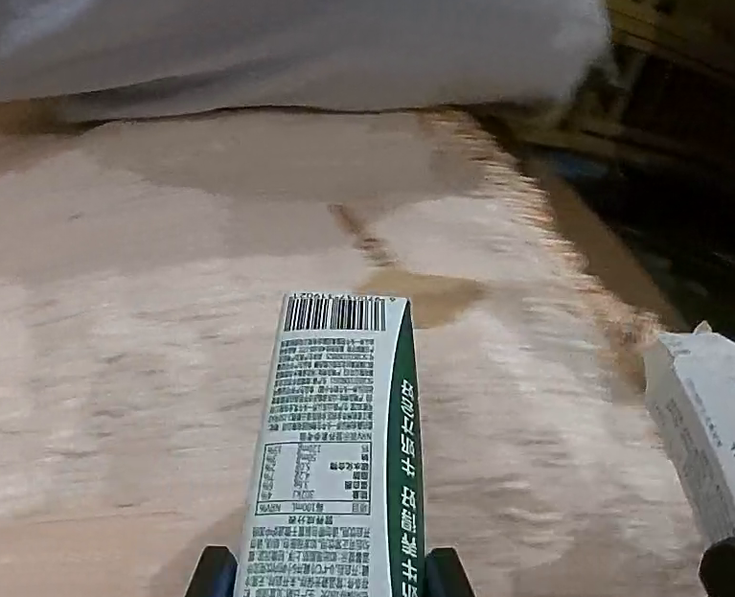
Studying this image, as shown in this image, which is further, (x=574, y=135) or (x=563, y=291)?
(x=574, y=135)

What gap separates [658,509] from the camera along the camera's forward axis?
203 millimetres

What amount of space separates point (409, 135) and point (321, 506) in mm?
289

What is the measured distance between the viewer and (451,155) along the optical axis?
1.163 ft

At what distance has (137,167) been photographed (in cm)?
33.1

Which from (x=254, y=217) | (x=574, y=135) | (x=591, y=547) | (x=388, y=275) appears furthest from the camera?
(x=574, y=135)

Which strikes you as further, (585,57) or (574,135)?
(574,135)

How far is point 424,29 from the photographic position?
1.006 ft

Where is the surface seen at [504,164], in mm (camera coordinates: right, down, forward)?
(85, -86, 358)

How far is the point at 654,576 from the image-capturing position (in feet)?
0.599

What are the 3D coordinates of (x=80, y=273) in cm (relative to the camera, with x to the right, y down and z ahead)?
(-14.4, -1.8, 27.7)

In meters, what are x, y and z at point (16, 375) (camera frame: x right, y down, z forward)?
(-0.156, 0.028, 0.229)

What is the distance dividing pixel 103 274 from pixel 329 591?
0.231 m

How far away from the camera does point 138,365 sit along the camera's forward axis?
23.9 centimetres

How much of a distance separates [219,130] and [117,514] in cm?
23.2

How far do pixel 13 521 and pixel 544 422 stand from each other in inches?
8.50

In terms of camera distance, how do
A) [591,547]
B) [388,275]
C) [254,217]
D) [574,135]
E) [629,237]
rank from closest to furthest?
[591,547] < [388,275] < [254,217] < [574,135] < [629,237]

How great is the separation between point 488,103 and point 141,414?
31.1cm

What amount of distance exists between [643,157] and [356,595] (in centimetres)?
130.7

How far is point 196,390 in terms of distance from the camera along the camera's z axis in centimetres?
23.3

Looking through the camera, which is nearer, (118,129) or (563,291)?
(563,291)

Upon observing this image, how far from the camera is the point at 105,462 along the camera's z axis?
20.4 cm

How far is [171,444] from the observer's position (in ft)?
0.700
